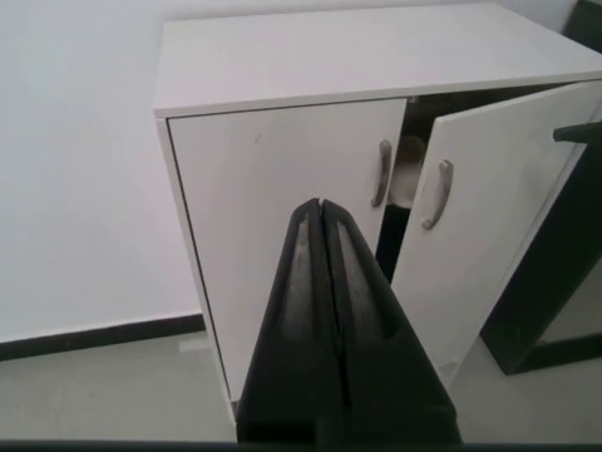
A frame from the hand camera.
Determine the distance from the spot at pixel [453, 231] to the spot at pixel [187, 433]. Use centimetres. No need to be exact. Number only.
80
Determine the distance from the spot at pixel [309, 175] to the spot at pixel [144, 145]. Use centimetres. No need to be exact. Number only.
42
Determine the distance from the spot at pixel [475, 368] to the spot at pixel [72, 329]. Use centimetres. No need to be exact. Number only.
111
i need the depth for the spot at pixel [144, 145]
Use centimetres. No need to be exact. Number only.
78
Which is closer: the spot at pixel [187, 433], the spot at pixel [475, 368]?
spot at pixel [187, 433]
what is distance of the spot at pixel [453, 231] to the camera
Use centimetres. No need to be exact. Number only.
64
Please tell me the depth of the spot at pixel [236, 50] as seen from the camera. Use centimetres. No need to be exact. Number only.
54
